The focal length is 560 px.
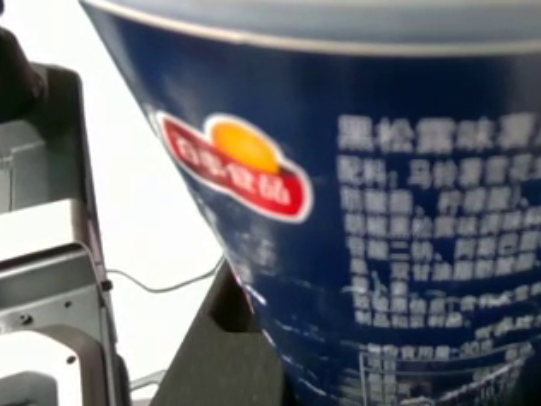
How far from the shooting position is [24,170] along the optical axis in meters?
0.56

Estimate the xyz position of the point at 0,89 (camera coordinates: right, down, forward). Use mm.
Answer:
(-255, -109, 572)

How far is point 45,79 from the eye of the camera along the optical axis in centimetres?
62.7

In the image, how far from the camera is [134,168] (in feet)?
5.35

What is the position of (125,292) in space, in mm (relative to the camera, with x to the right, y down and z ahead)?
(-341, 213, 1416)

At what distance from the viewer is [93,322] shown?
48.8 cm

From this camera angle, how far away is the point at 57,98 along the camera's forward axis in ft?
2.03

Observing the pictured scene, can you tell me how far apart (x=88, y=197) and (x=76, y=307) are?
4.16 inches

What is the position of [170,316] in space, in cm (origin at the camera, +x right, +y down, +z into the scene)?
(-22.5, 26.0, 134.8)

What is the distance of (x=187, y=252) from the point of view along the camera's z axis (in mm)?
1438

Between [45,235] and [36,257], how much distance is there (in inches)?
0.79

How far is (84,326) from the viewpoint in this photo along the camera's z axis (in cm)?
48.6

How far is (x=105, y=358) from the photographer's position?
1.533 feet

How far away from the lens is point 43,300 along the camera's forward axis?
0.51 m
